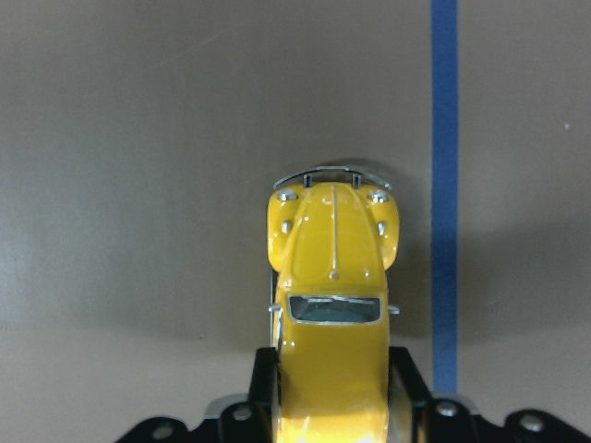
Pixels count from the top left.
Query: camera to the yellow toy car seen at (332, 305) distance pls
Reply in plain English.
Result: About 5.4 inches.
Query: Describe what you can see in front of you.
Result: A yellow toy car with a silvery front bumper sits on a plain grey-brown surface, seen from above. A straight blue stripe runs along the surface to the right of the car. The black fingers of your gripper are at the bottom, on either side of the car.
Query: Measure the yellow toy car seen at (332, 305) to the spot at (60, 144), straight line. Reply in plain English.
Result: Looks like 4.9 inches.
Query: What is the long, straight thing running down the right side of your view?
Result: It is a blue stripe on the grey surface.
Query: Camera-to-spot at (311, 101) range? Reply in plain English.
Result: Approximately 6.6 inches.
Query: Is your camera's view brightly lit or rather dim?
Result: The view is rather dim, with soft shadows on the surface.
